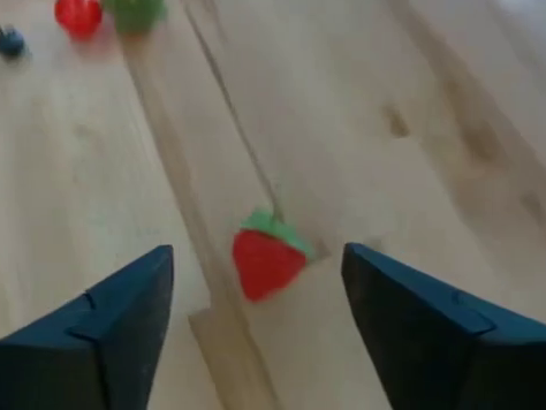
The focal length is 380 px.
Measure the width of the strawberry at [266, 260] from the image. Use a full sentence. The estimated width of the strawberry at [266, 260] is 3.5 cm.
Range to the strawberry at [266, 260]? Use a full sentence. The strawberry at [266, 260] lies at roughly 16.8 cm from the camera.
